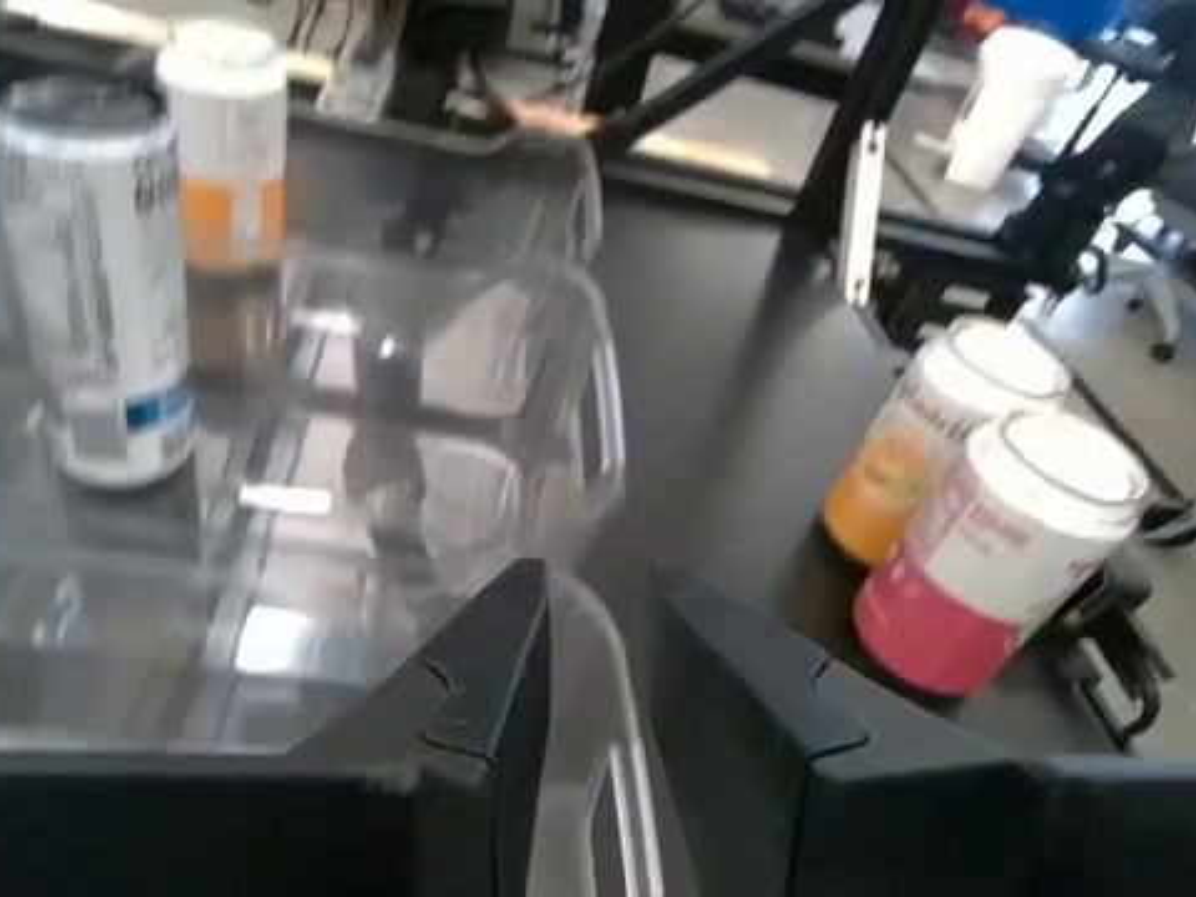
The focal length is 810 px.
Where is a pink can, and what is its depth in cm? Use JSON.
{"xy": [1027, 519], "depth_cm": 28.8}
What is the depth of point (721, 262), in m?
0.628
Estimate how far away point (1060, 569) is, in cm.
29.5
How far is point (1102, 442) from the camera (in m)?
0.303
